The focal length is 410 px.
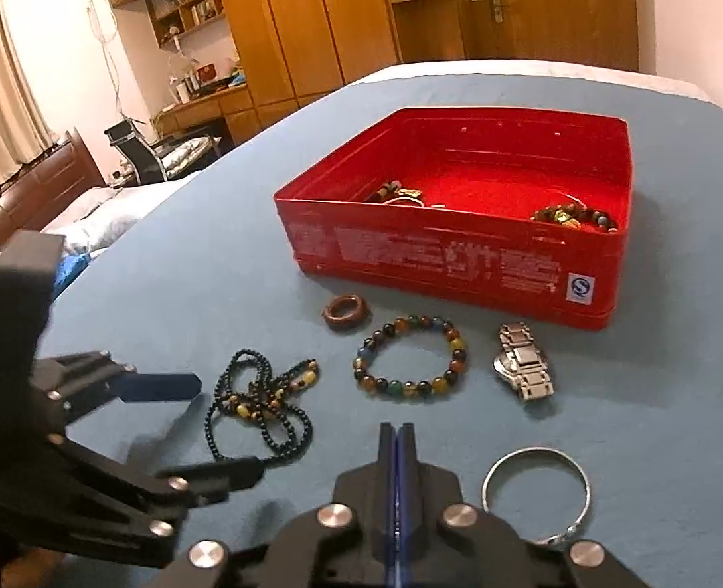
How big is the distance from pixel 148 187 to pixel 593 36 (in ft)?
9.094

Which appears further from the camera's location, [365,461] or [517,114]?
[517,114]

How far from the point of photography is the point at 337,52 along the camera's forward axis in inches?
81.31

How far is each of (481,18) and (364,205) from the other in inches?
101.44

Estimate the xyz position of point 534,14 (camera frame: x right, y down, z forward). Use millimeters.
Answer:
(986, -1742, 1892)

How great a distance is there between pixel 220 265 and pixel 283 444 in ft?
0.742

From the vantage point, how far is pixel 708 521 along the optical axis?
111mm

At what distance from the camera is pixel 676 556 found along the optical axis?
0.106 m

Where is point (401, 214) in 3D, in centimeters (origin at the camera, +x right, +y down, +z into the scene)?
(2.3, -4.8, 24.2)

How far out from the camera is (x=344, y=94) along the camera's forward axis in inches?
36.01

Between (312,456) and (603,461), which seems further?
(312,456)

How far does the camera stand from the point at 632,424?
0.163m

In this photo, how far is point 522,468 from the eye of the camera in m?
0.164

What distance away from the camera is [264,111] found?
8.395 feet

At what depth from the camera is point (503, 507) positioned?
0.152m

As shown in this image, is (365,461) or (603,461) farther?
(365,461)

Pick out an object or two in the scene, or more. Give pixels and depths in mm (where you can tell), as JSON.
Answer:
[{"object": "silver bangle", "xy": [537, 487]}, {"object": "black bead necklace", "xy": [261, 407]}, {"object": "brown wooden ring", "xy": [346, 312]}, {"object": "red tin box", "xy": [461, 261], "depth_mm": 240}, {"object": "multicoloured bead bracelet", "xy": [411, 359]}, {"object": "silver watch", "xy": [524, 371], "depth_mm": 194}]

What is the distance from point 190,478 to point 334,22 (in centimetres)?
241.9
